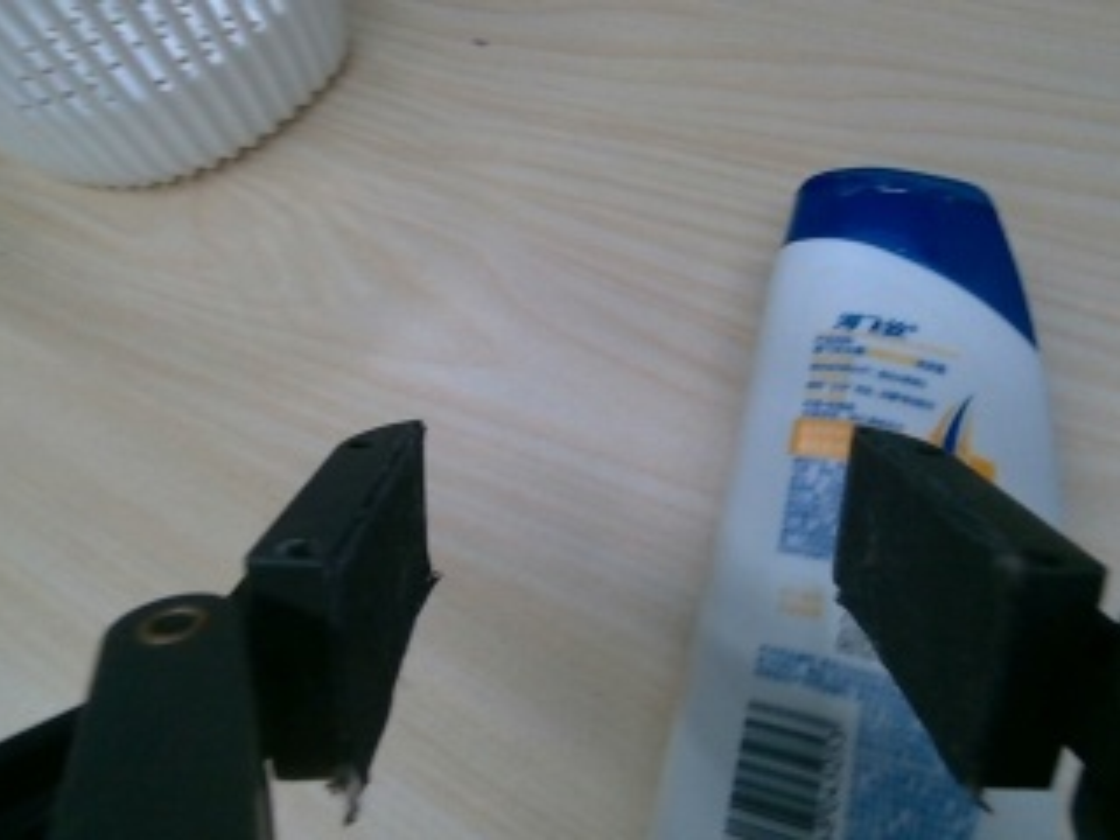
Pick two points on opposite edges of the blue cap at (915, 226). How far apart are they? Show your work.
Real size ≈ 4.4 cm
Edge pixels: (810, 183), (1017, 269)
Size in the image = √((1017 - 810)² + (269 - 183)²) = 224 px
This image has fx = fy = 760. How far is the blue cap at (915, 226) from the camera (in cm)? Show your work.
Depth = focal length · real size / size in the image = 760 · 4.4 / 224 = 14.9 cm
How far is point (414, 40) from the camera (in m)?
0.254
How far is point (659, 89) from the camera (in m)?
0.227
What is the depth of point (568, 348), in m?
0.190
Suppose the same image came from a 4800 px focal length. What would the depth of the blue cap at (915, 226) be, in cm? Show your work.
Depth = focal length · real size / size in the image = 4800 · 4.4 / 224 = 94.3 cm
